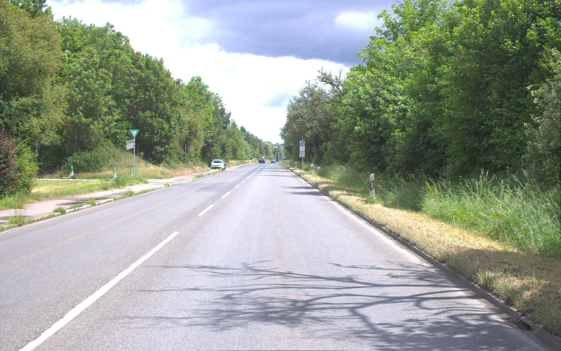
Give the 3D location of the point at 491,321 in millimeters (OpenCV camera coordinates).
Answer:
(2045, 1427, 9600)

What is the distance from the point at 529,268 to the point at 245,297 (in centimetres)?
382

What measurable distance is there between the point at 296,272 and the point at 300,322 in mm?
4034

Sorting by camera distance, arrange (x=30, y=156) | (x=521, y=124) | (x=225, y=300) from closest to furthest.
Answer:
(x=225, y=300) → (x=521, y=124) → (x=30, y=156)

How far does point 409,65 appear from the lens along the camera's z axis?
42911 mm

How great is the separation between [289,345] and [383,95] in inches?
1367

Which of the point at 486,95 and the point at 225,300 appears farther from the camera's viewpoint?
the point at 486,95

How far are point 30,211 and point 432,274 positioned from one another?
19.7 metres

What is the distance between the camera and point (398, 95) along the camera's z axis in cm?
4196

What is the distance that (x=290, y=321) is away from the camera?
955 cm

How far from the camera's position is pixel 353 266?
47.5 ft

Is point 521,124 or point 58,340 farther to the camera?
point 521,124

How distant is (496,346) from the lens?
8341 millimetres

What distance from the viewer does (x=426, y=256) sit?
1591 centimetres

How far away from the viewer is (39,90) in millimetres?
38769

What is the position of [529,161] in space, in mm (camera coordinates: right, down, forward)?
(7240, -291, 28944)

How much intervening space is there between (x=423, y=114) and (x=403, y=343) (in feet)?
101

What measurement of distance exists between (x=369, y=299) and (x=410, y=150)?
29.1 meters

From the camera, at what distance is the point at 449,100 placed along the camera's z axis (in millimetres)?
36509

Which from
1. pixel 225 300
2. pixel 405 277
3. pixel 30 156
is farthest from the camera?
pixel 30 156

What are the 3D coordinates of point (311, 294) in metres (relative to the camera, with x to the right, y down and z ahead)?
(0.37, 1.38, 11.40)

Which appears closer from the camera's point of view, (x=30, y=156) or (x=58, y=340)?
(x=58, y=340)

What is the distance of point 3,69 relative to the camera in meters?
37.4
